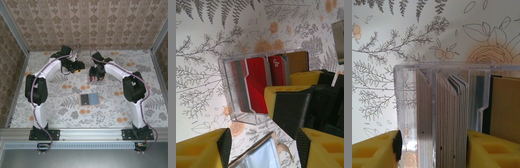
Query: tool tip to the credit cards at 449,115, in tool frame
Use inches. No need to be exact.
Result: Right: 0 inches, up: 1 inch, back: 0 inches.
